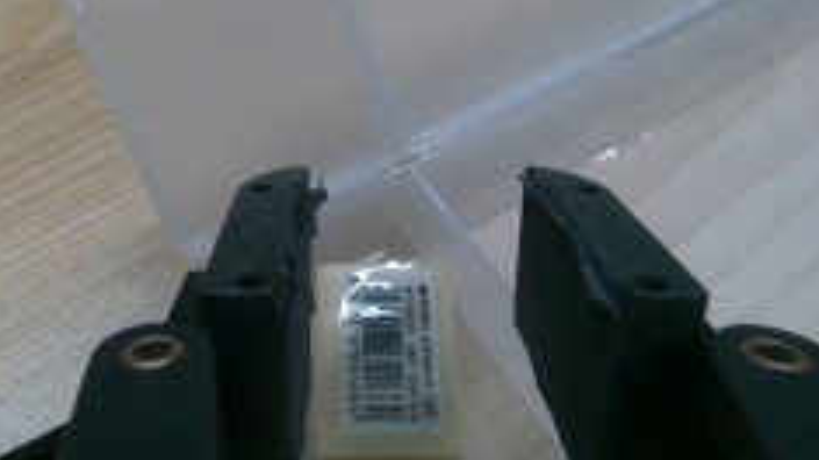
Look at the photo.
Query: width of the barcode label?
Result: 0.6 in
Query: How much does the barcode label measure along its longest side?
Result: 1.1 in
